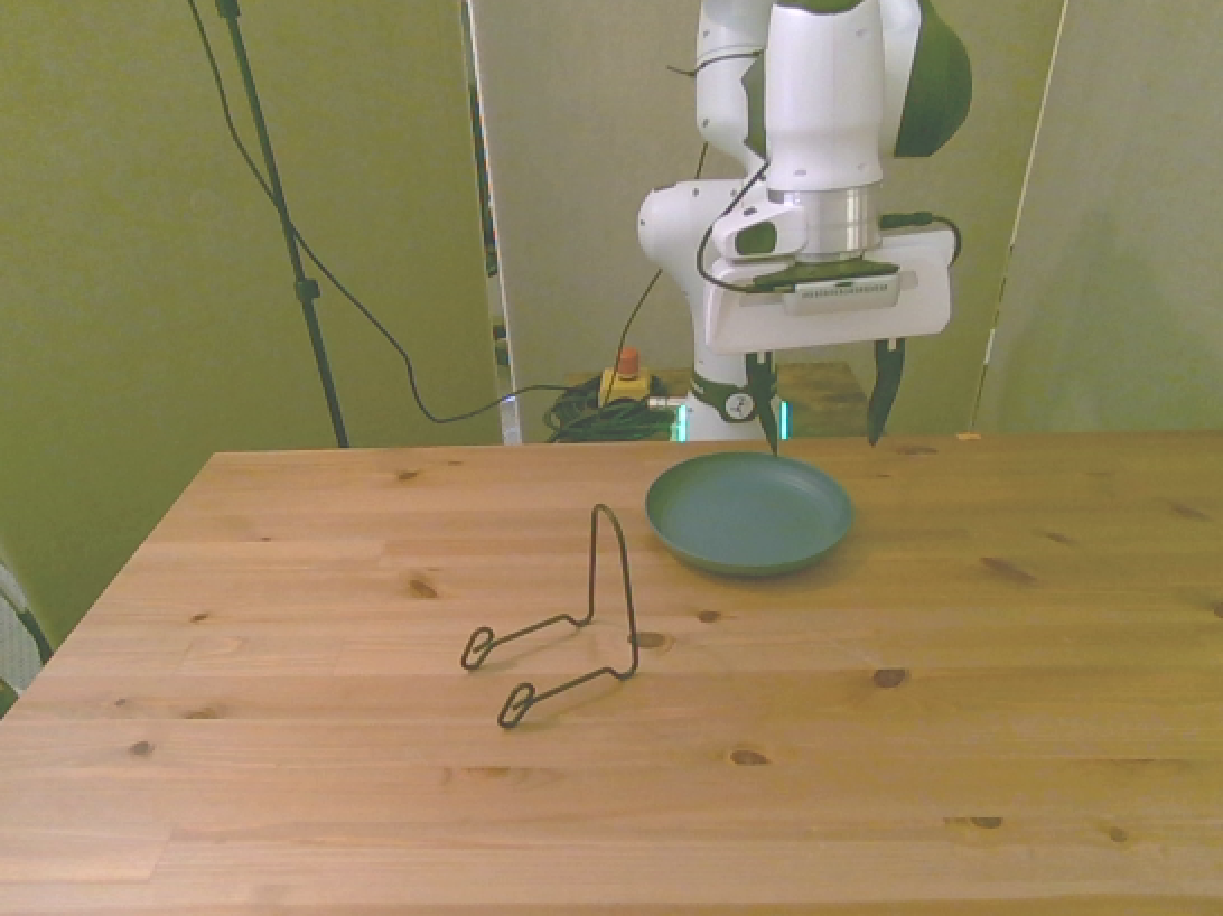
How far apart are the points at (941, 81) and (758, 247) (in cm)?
19.2
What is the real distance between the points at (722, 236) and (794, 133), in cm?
8.8
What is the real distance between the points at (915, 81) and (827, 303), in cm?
17.7
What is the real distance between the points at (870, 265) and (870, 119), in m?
0.11
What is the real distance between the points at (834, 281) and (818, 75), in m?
0.15
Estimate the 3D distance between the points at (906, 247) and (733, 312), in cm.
13.9
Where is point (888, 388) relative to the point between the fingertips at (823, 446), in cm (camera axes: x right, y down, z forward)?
4.5, -4.6, -3.6
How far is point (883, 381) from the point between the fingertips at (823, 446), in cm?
7.6
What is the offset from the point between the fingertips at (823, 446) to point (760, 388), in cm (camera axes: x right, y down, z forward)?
-6.2, -4.6, -3.6
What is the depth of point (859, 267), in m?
0.68
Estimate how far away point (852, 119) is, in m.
0.61
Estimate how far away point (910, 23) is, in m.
0.70
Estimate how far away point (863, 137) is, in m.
0.62
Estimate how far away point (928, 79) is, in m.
0.67
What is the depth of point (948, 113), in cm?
68.7
